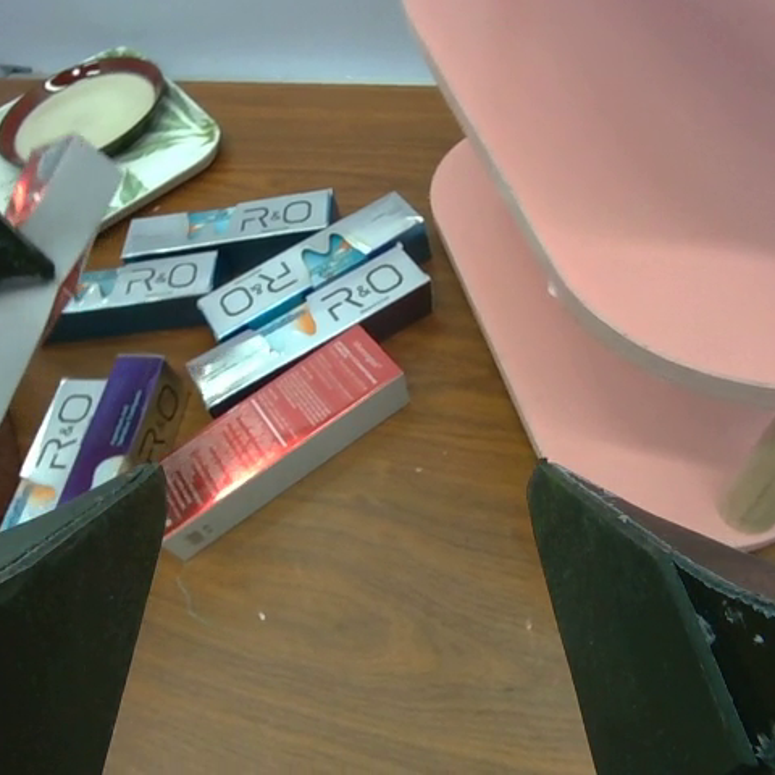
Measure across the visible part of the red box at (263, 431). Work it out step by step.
Actual size ≈ 6.6 cm
Edges: (243, 402), (298, 480)
Apparent size = √((298 - 243)² + (480 - 402)²) = 95 px
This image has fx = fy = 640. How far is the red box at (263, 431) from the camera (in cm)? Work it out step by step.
Distance from the camera = focal length · actual size / apparent size = 640 · 6.6 / 95 = 44.5 cm
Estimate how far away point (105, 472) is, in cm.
42.8
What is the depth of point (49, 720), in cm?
9.2
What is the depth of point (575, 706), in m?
0.344
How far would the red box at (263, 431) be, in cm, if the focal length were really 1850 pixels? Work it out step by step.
Distance from the camera = focal length · actual size / apparent size = 1850 · 6.6 / 95 = 128.5 cm
